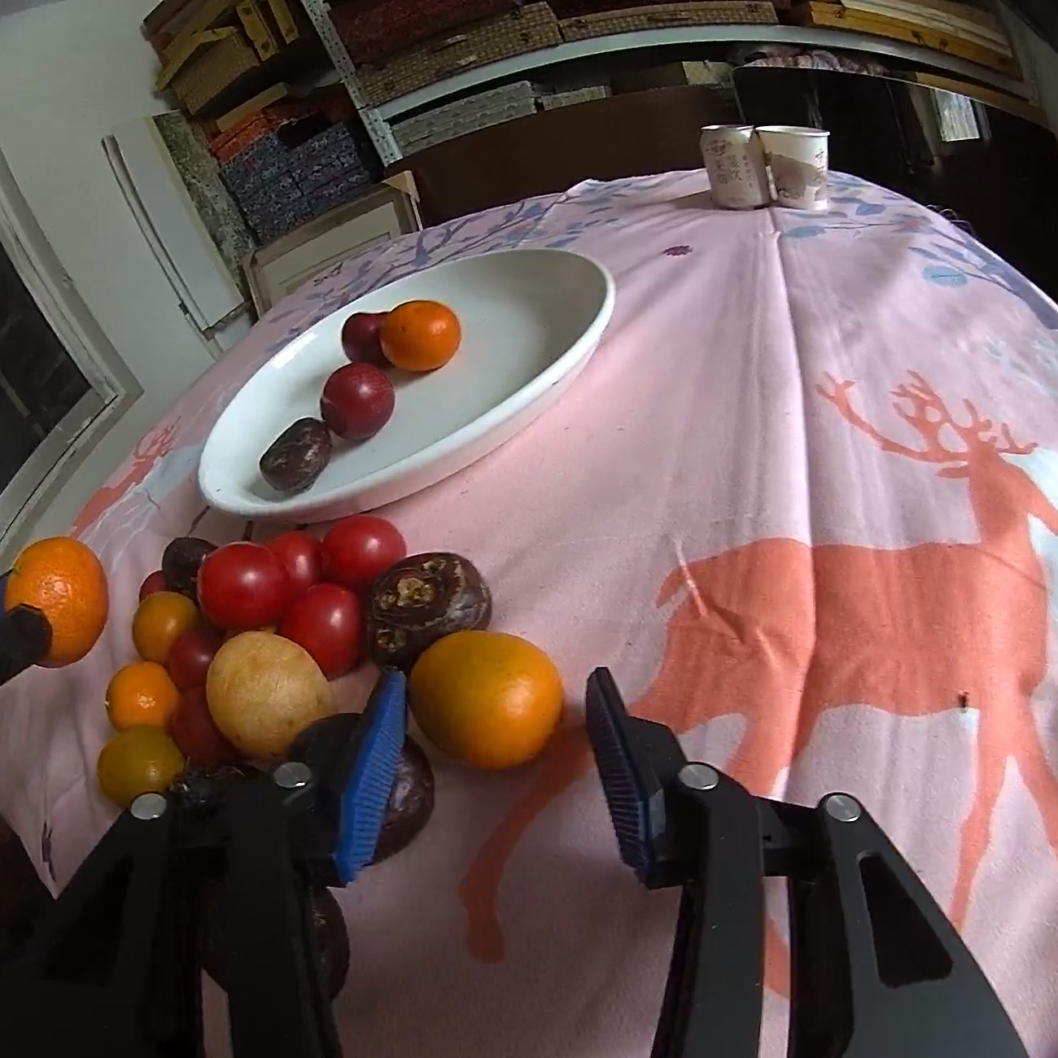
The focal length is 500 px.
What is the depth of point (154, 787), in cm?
12.4
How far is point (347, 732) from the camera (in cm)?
9.4
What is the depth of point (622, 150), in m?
0.88
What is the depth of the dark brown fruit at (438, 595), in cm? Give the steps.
Actual size ≈ 4.0 cm
Endpoints: (365, 637), (479, 573)
Size in pixels = sqrt((479 - 365)^2 + (637 - 573)^2) = 131 px
Depth = focal length * actual size / size in pixels = 500 * 4.0 / 131 = 15.3 cm
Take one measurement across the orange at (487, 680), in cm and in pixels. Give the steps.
Actual size ≈ 3.4 cm
Endpoints: (487, 631), (487, 770)
Size in pixels = 770 - 631 = 139 px
